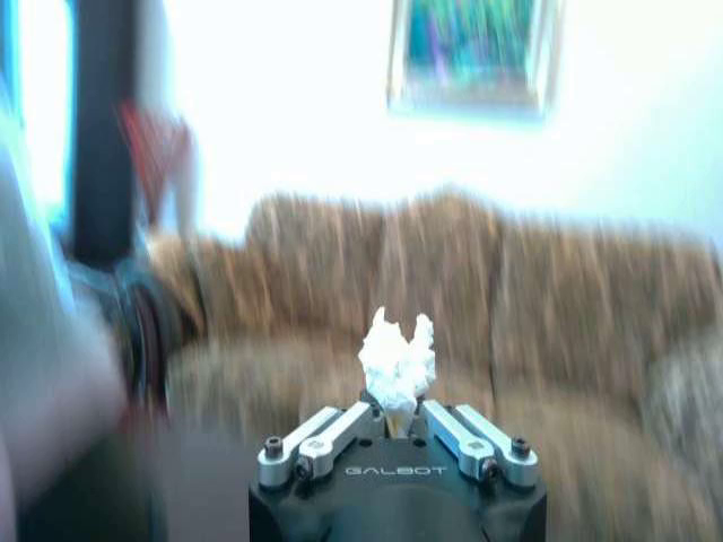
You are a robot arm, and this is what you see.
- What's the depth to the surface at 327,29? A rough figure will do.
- Approximately 1.8 metres
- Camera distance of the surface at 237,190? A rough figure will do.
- Approximately 2.1 metres
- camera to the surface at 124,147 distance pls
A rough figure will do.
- Approximately 2.3 metres
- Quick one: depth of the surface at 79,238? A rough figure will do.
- Approximately 2.1 metres
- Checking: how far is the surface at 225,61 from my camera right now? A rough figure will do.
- Approximately 2.0 metres
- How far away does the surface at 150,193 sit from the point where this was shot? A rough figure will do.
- Approximately 2.1 metres
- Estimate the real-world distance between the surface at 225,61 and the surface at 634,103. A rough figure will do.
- Approximately 2.0 metres
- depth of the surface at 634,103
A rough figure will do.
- Approximately 1.4 metres
